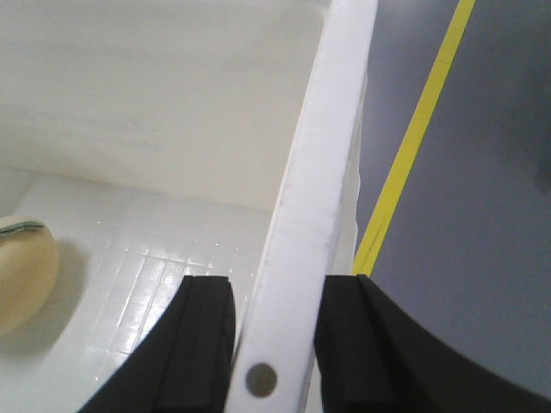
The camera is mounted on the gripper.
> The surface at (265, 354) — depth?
approx. 3.6 in
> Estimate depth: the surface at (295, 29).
approx. 6.9 in
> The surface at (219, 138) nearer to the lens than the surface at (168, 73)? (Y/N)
N
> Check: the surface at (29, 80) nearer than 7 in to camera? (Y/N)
N
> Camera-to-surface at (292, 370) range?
approx. 3.5 in
